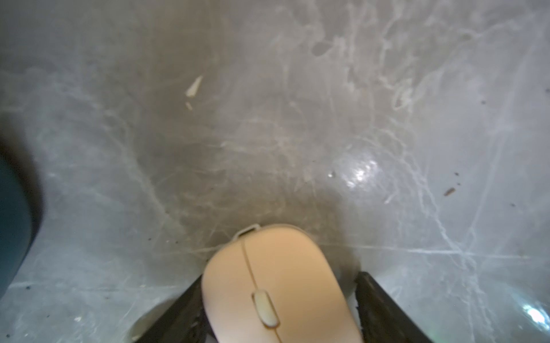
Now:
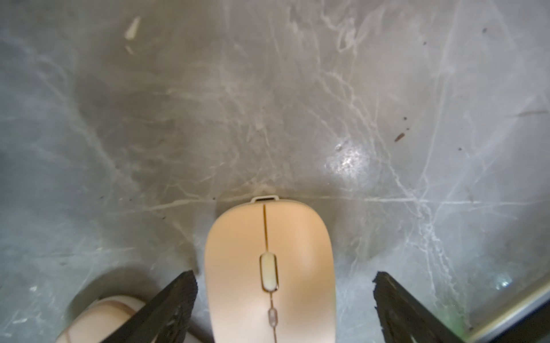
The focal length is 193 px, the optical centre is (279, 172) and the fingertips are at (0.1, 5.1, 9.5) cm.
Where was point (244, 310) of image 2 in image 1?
out of view
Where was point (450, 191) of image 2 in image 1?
[499, 245]
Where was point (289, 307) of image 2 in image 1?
out of view
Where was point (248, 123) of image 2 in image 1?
[297, 174]
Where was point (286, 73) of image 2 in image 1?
[339, 129]
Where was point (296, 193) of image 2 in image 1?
[339, 242]
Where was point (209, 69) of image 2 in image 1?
[263, 124]
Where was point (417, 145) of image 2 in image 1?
[467, 200]
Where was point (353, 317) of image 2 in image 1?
out of view
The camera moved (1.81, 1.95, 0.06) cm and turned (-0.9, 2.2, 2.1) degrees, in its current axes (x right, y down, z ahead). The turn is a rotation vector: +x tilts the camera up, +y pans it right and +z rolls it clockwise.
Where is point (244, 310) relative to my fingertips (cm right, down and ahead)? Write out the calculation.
Same point in image 1: out of view, so can't triangulate
Depth ≈ 8.3 cm
Right of the camera ≈ -1.5 cm
Down from the camera ≈ 5.5 cm
Offset = (right, down, depth) − fingertips = (-1.5, 5.5, 8.3) − (0.1, 5.1, 9.5) = (-1.6, 0.4, -1.2) cm
Between the fingers? yes
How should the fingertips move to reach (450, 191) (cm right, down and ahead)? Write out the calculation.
Same point in image 1: (499, 245)
Lens distortion: small
With the camera's turn undone = (499, 245) rotated by (0.9, -2.2, -2.1) degrees = (484, 231)
Shift in y = 231 − 191 = 40 px
Pixels from centre = 231 − 172 = 59 px
Depth = (focal length × move down − pixels from centre × move ahead) ÷ shift = (193 × 1.95 − 59 × 0.06) ÷ 40 = (376.35 − 3.54) ÷ 40 = 372.81 ÷ 40 = 9.3 cm
Right of the camera = (x − centre x) × depth ÷ focal length = (450 − 279) × 9.3 ÷ 193 = 8.2 cm
Down from the camera = (y − centre y) × depth ÷ focal length = (191 − 172) × 9.3 ÷ 193 = 0.9 cm
Offset = (right, down, depth) − fingertips = (8.2, 0.9, 9.3) − (0.1, 5.1, 9.5) = (8.1, -4.2, -0.2) cm
Between the fingers? no
